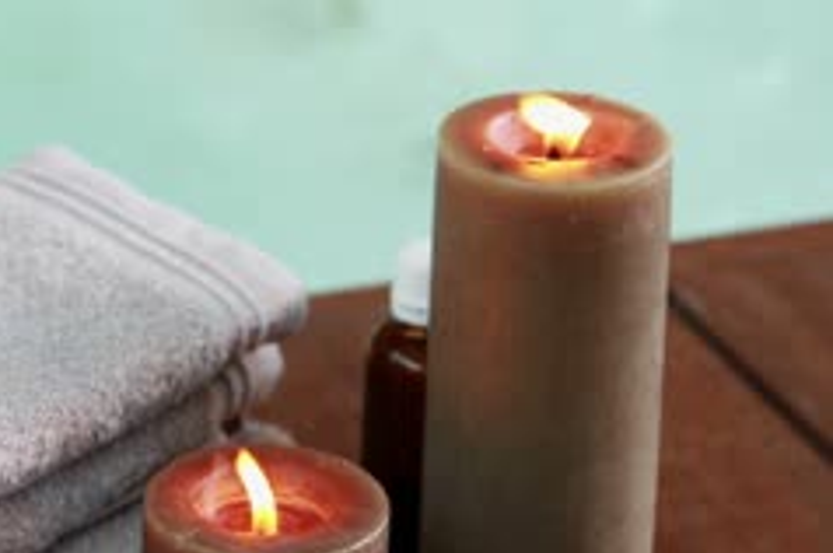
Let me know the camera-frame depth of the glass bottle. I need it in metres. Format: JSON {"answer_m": 1.46}
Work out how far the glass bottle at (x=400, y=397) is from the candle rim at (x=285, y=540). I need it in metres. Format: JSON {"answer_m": 0.14}
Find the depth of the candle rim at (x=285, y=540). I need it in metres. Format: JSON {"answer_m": 1.33}
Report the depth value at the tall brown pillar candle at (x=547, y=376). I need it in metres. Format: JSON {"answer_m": 1.37}
